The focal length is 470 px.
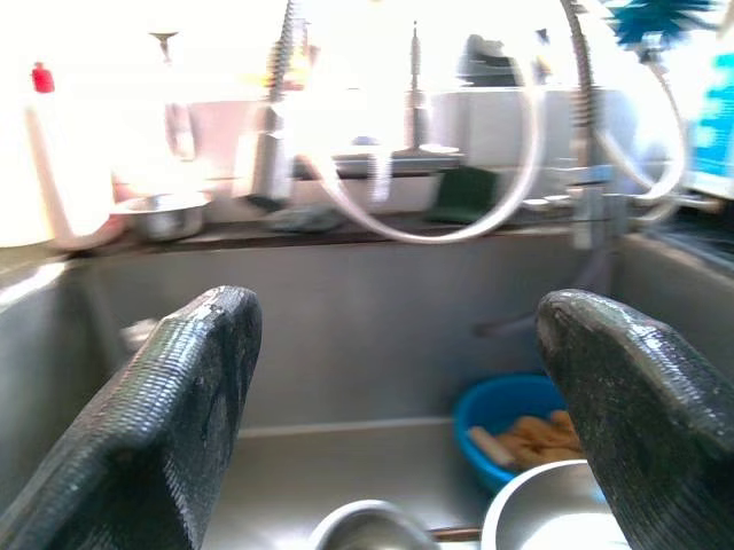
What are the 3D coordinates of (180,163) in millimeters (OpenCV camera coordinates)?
(-194, -112, 464)

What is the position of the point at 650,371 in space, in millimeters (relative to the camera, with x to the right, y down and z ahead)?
(40, 14, 64)

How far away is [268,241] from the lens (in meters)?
0.44

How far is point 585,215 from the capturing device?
0.29m

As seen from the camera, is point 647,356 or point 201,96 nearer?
point 647,356

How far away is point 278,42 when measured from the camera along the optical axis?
23.5cm

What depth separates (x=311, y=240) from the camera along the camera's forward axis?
17.12 inches

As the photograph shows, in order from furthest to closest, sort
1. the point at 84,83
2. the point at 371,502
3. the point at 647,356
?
the point at 84,83 → the point at 371,502 → the point at 647,356

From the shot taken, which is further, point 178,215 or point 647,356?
point 178,215

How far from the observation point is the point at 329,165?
41.9 centimetres

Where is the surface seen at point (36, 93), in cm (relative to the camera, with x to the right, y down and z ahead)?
(-28.2, -15.1, 38.2)

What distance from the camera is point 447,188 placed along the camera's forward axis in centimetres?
47.0

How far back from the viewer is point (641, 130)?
453 millimetres

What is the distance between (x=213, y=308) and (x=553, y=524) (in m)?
0.36

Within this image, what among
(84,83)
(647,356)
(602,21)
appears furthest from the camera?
(84,83)

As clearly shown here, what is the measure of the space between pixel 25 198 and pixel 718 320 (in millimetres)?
581

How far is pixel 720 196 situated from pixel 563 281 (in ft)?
0.49

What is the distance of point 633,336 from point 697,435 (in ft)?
0.06

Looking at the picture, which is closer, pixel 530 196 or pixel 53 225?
pixel 53 225

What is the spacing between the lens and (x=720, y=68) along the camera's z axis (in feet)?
1.31

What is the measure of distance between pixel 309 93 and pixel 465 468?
38.7 centimetres

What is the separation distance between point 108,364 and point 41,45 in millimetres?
292

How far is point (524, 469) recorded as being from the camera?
42.4 cm
